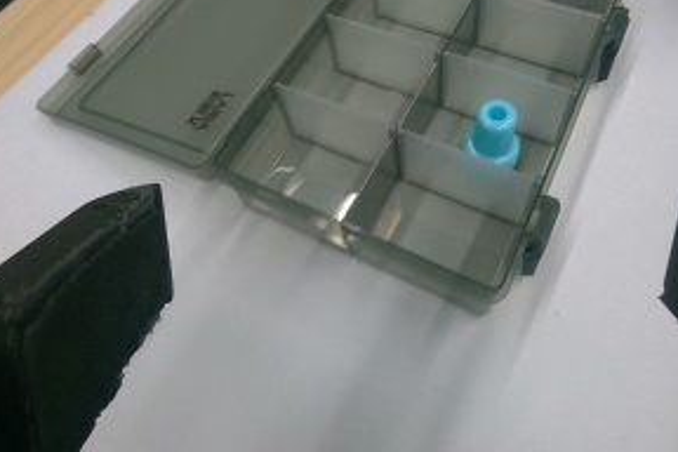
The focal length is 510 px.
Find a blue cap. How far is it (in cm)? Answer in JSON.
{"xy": [493, 133], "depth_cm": 22.2}
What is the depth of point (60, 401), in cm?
6.0
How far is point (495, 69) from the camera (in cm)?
23.2
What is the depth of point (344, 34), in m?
0.263
